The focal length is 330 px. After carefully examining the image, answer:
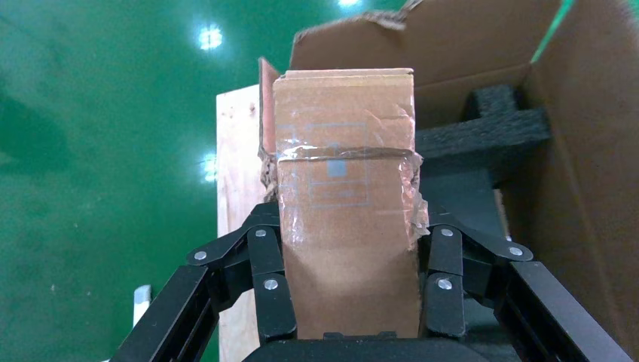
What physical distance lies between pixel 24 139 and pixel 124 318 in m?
0.448

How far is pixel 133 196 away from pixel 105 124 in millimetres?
163

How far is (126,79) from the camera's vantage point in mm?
620

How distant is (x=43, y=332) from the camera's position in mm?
578

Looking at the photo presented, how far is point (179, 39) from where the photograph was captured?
0.599 m

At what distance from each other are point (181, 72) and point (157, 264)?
1.106 ft

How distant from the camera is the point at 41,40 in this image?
0.707 m

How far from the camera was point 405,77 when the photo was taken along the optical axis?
0.133 metres

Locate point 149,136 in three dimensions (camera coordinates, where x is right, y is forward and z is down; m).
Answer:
(-0.305, 0.583, -0.087)

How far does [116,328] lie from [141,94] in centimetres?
41.0

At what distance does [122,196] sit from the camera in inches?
22.73

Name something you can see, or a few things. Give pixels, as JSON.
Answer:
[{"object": "carton wall", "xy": [595, 151]}, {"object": "box", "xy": [346, 188]}]

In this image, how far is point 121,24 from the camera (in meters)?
0.648

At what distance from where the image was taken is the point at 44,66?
0.691 metres

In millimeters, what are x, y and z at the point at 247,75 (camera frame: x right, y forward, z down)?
(-121, 546, -184)
